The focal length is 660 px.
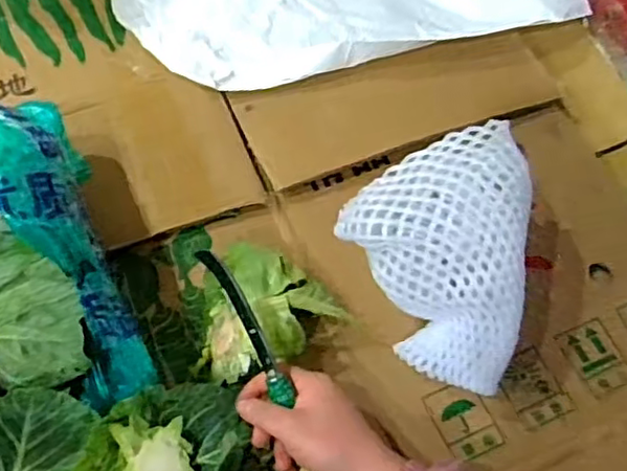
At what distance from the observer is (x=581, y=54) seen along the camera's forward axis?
746mm

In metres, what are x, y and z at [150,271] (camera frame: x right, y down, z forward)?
(-0.151, 0.035, 0.602)

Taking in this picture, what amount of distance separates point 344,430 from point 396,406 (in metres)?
0.103

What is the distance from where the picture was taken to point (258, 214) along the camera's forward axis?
0.634m

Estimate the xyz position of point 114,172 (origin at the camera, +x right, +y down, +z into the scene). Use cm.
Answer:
(-19.0, -5.9, 62.7)

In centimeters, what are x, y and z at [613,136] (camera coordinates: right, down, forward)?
(31.6, -10.2, 72.3)

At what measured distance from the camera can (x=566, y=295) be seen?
24.68 inches

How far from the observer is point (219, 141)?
0.656 meters

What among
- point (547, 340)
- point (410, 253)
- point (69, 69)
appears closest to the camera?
point (410, 253)

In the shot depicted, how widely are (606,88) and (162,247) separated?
502mm

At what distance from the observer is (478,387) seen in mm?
531

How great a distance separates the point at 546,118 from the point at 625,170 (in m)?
0.100

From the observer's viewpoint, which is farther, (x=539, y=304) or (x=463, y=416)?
(x=539, y=304)

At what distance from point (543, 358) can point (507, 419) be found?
0.231 ft

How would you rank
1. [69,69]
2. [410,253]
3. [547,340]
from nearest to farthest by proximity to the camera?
[410,253] → [547,340] → [69,69]

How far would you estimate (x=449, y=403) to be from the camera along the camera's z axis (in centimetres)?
56.7

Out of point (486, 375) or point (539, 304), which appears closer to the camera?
point (486, 375)

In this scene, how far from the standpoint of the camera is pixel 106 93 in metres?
0.669

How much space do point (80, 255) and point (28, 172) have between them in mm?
74

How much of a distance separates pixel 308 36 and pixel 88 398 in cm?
42.0

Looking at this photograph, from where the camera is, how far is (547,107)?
2.363 ft

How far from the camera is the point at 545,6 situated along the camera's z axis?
737mm
